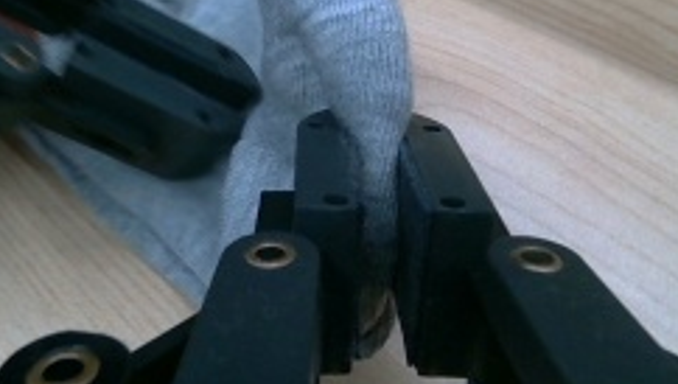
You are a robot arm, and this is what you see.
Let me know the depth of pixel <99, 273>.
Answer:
14.3 centimeters
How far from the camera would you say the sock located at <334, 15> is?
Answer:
9.3 centimeters
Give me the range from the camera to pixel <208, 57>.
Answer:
11.9 centimeters
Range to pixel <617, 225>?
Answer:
13.6 centimeters
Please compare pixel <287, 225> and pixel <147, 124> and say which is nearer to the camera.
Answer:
Pixel <287, 225>
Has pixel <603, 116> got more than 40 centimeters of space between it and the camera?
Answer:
No
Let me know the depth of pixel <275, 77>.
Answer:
10.4 centimeters
